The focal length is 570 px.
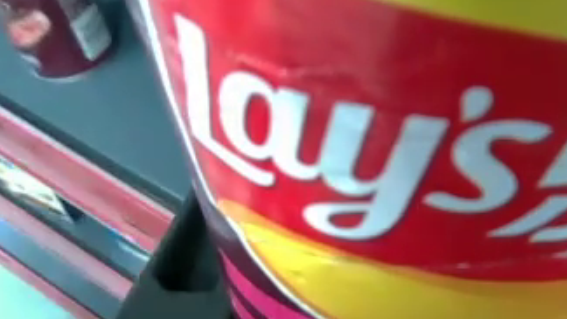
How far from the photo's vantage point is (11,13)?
36.8cm

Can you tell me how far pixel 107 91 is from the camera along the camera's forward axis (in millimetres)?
430

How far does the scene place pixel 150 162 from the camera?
1.288 feet

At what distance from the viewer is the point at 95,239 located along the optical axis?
2.628ft

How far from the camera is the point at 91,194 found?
1.274ft

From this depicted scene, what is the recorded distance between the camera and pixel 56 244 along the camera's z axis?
822 millimetres

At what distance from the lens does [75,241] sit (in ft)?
2.63

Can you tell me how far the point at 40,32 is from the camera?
1.263 feet

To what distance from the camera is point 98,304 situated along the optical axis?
1098 mm
